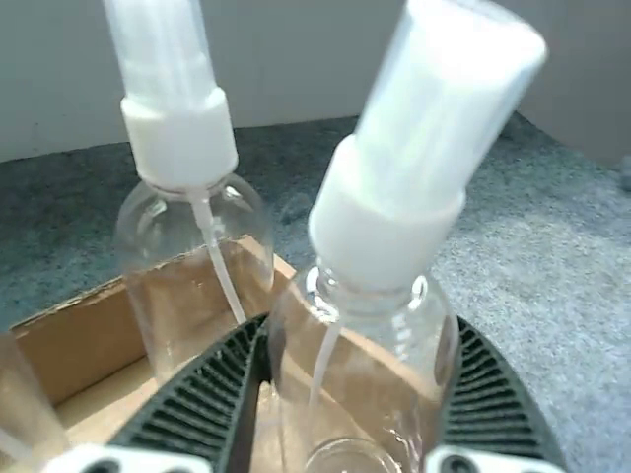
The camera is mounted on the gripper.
nearest to cam (the point at x=563, y=299|the point at x=83, y=346): The point at x=83, y=346
closest between the point at x=608, y=448 and the point at x=88, y=214: The point at x=608, y=448
the point at x=52, y=27 depth estimate: 259 millimeters
the point at x=335, y=110 depth from viewpoint: 379 millimeters
the point at x=134, y=210 depth (from camera): 111 millimeters
